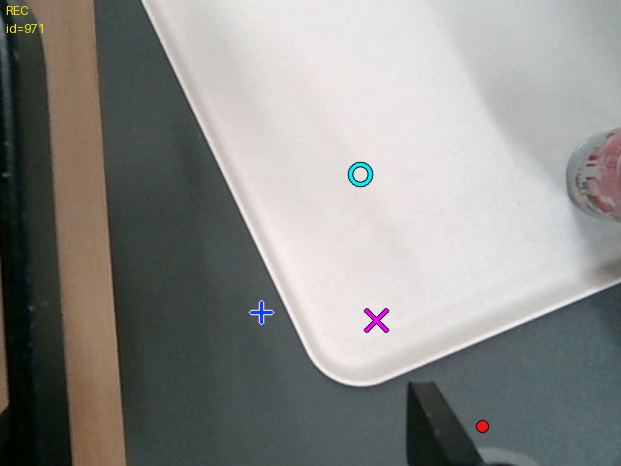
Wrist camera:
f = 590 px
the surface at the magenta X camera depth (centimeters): 38.1
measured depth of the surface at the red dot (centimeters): 38.1
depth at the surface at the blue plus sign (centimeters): 39.2
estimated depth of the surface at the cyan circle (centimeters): 37.5
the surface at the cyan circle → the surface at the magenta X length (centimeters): 9.2
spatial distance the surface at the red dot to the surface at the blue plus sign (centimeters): 15.4
